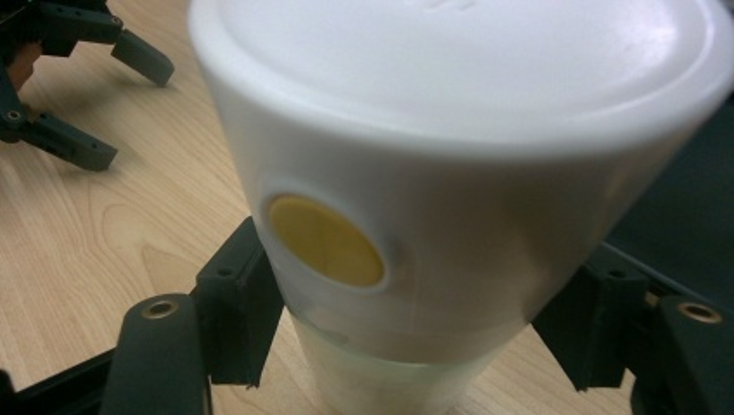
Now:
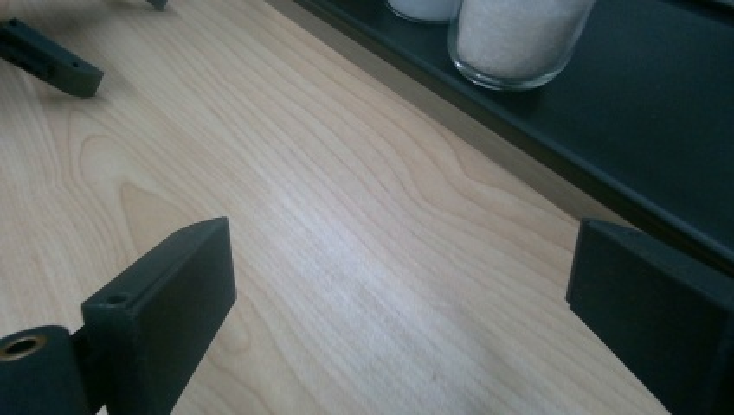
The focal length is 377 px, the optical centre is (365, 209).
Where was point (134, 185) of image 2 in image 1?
[153, 247]
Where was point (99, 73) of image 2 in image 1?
[114, 150]
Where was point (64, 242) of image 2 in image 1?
[96, 303]
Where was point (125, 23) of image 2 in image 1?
[130, 101]
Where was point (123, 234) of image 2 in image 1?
[149, 291]
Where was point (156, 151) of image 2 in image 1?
[170, 215]
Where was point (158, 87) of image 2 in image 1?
[166, 157]
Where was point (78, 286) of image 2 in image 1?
[113, 340]
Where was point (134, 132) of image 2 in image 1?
[148, 199]
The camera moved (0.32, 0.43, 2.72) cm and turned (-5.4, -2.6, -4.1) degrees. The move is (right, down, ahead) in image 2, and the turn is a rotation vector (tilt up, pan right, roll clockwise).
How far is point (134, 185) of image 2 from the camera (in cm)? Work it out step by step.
Same point in image 1: (153, 247)
Lens distortion: small
With the camera's turn undone = (153, 247) rotated by (5.4, 2.6, 4.1) degrees = (175, 197)
Parallax in x = 175 - 134 = 41 px
Pixels from centre = 175 - 365 = -190 px
Depth = (focal length × move right - pixels from centre × move ahead) / parallax = (377 × 0.32 - (-190) × 2.72) / 41 = (120.64 - (-516.8)) / 41 = 637.44 / 41 = 15.5 cm
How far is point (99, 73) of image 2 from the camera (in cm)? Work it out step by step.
Same point in image 1: (114, 150)
Lens distortion: small
With the camera's turn undone = (114, 150) rotated by (5.4, 2.6, 4.1) degrees = (139, 98)
Parallax in x = 139 - 99 = 40 px
Pixels from centre = 139 - 365 = -226 px
Depth = (focal length × move right - pixels from centre × move ahead) / parallax = (377 × 0.32 - (-226) × 2.72) / 40 = (120.64 - (-614.72)) / 40 = 735.36 / 40 = 18.4 cm
